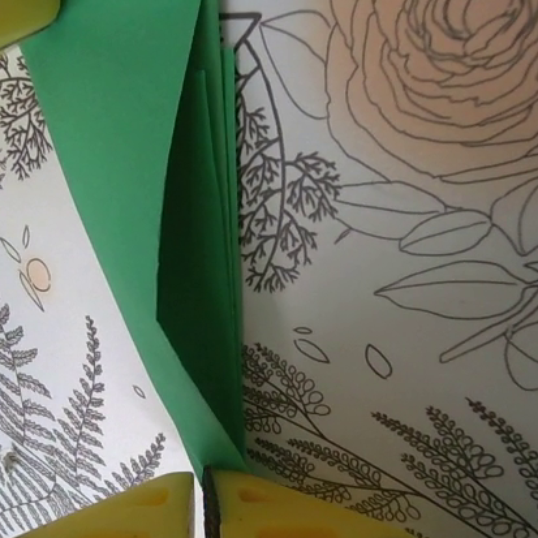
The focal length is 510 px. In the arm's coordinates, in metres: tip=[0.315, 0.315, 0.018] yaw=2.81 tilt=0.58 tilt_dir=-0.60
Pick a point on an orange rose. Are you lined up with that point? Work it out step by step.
Orange rose: at (468, 91)
Going straight down, the gripper lands at: (222, 473)
Offset right in the image: about 0.035 m
Offset up in the image: about 0.067 m
Image right, in the arm's axes = (cos(yaw), sin(yaw)) = (cos(2.81), sin(2.81)) = (-0.946, 0.326)
Image up, in the arm's axes = (-sin(yaw), cos(yaw)) = (-0.326, -0.946)
Move = offset right * image right + offset up * image up = 0.035 * (-0.946, 0.326) + 0.067 * (-0.326, -0.946) = (-0.055, -0.052) m
Goal = tip + move = (0.315, 0.315) + (-0.055, -0.052) = (0.260, 0.263) m
Length of the move = sqrt((-0.055)^2 + (-0.052)^2) = 0.076 m
Lined up (within 0.02 m)? 0.076 >= 0.02, so no
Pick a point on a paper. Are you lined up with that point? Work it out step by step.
Paper: at (424, 129)
Going straight down, the gripper lands at: (222, 473)
Offset right in the image: about 0.030 m
Offset up in the image: about 0.063 m
Image right, in the arm's axes = (cos(yaw), sin(yaw)) = (cos(2.81), sin(2.81)) = (-0.946, 0.326)
Image up, in the arm's axes = (-sin(yaw), cos(yaw)) = (-0.326, -0.946)
Move = offset right * image right + offset up * image up = 0.030 * (-0.946, 0.326) + 0.063 * (-0.326, -0.946) = (-0.049, -0.050) m
Goal = tip + move = (0.315, 0.315) + (-0.049, -0.050) = (0.266, 0.265) m
Length of the move = sqrt((-0.049)^2 + (-0.050)^2) = 0.070 m
Lined up (within 0.02 m)? 0.070 >= 0.02, so no
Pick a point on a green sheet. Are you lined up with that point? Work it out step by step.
Green sheet: at (108, 65)
Going straight down, the gripper lands at: (222, 473)
Offset right in the image: about -0.018 m
Offset up in the image: about 0.074 m
Image right, in the arm's axes = (cos(yaw), sin(yaw)) = (cos(2.81), sin(2.81)) = (-0.946, 0.326)
Image up, in the arm's axes = (-sin(yaw), cos(yaw)) = (-0.326, -0.946)
Move = offset right * image right + offset up * image up = -0.018 * (-0.946, 0.326) + 0.074 * (-0.326, -0.946) = (-0.007, -0.076) m
Goal = tip + move = (0.315, 0.315) + (-0.007, -0.076) = (0.308, 0.239) m
Length of the move = sqrt((-0.007)^2 + (-0.076)^2) = 0.076 m
Lined up (within 0.02 m)? 0.076 >= 0.02, so no
